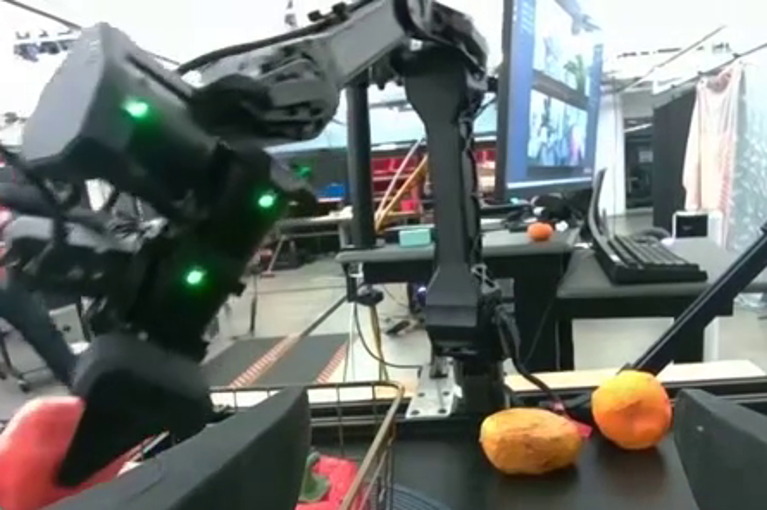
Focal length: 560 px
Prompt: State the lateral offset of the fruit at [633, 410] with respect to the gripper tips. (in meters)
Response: Right: 0.164 m.

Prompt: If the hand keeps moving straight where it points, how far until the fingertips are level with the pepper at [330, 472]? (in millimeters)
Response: 240 mm.

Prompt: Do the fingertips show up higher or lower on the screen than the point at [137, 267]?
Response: Lower.

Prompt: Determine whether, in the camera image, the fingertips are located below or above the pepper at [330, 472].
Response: Above.

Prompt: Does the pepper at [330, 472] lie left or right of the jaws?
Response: Left.

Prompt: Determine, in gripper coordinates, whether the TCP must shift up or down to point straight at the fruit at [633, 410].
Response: Down.

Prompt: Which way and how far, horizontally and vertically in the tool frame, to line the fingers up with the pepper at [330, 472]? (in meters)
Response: Left: 0.093 m and down: 0.187 m.

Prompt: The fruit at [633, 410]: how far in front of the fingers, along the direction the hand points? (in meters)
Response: 0.361 m.

